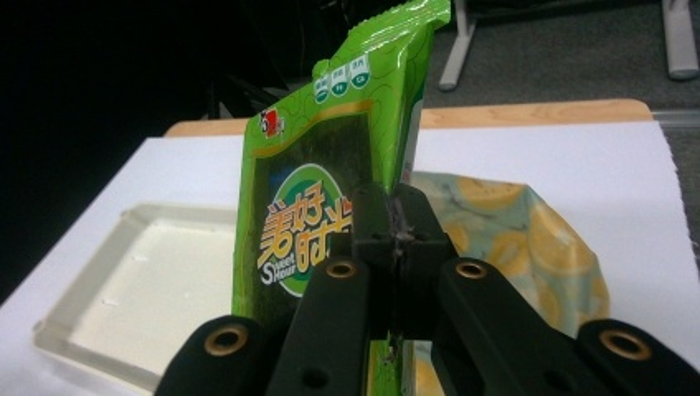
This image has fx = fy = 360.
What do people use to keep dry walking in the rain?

An umbrella or raincoat

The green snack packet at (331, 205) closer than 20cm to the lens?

yes

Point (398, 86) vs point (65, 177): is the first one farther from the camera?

no

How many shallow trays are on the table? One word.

One

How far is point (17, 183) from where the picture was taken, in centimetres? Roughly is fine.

~96cm

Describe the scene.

A black gripper is holding a shiny snack packet with Chinese writing above a white-covered table. A shallow, pale tray sits on the left, and something with a yellow fruit pattern is on the right. Carpet and metal furniture legs are visible in the background.

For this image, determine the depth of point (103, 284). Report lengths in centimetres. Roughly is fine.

~47cm

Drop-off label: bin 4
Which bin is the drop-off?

Bin 4

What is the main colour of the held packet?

The packet is mainly bright green.

